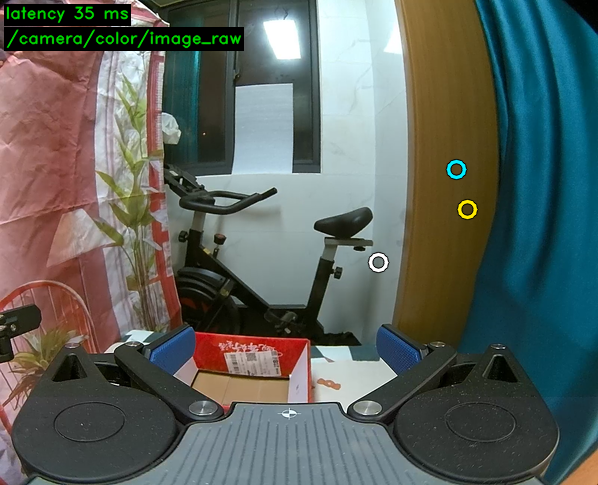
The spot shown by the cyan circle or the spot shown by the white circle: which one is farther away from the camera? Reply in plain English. It would be the spot shown by the white circle.
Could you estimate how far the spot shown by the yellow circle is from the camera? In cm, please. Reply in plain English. Maybe 70.7 cm.
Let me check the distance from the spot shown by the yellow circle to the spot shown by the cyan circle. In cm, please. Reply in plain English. ~12.6 cm
